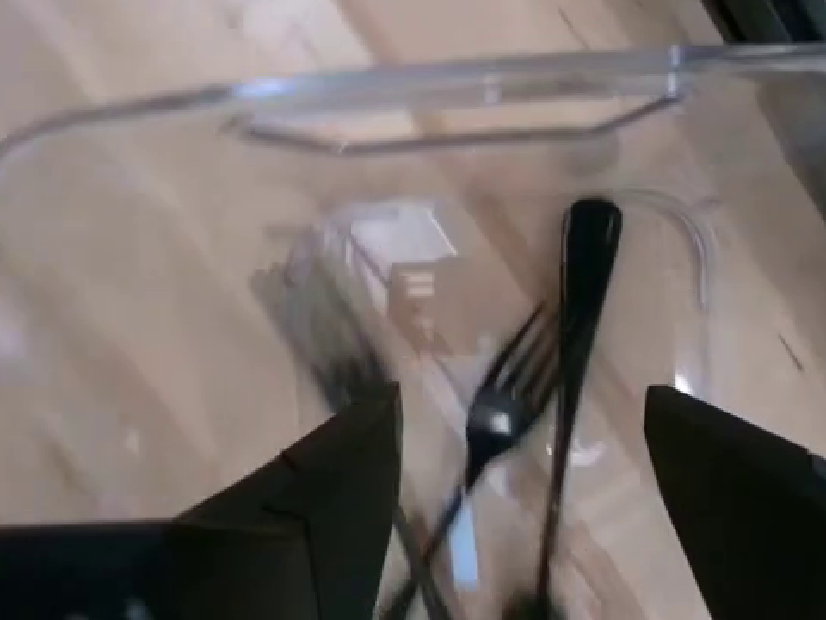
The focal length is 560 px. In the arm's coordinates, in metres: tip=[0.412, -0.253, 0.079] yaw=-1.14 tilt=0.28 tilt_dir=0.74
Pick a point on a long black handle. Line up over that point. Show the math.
Long black handle: pixel (579, 328)
Where the gripper would land: (537, 341)
Offset right in the image ≈ 0.014 m
Offset up in the image ≈ 0.004 m
Image right, in the arm's axes = (cos(yaw), sin(yaw)) = (cos(-1.14), sin(-1.14)) = (0.418, -0.909)
Image up, in the arm's axes = (-sin(yaw), cos(yaw)) = (0.909, 0.418)
Move = offset right × image right + offset up × image up = 0.014 × (0.418, -0.909) + 0.004 × (0.909, 0.418) = (0.009, -0.011) m
Target = tip + move = (0.412, -0.253) + (0.009, -0.011) = (0.421, -0.264) m
Length of the move = √(0.009² + (-0.011)²) = 0.014 m
Lined up to begin with (within 0.02 m)? 0.014 < 0.02, so yes
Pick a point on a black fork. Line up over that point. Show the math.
Black fork: pixel (501, 405)
Where the gripper would land: (537, 341)
Offset right in the image ≈ -0.012 m
Offset up in the image ≈ -0.023 m
Image right, in the arm's axes = (cos(yaw), sin(yaw)) = (cos(-1.14), sin(-1.14)) = (0.418, -0.909)
Image up, in the arm's axes = (-sin(yaw), cos(yaw)) = (0.909, 0.418)
Move = offset right × image right + offset up × image up = -0.012 × (0.418, -0.909) + (-0.023) × (0.909, 0.418) = (-0.026, 0.001) m
Target = tip + move = (0.412, -0.253) + (-0.026, 0.001) = (0.386, -0.252) m
Length of the move = √((-0.026)² + 0.001²) = 0.026 m
Lined up to begin with (within 0.02 m)? 0.026 ≥ 0.02, so no
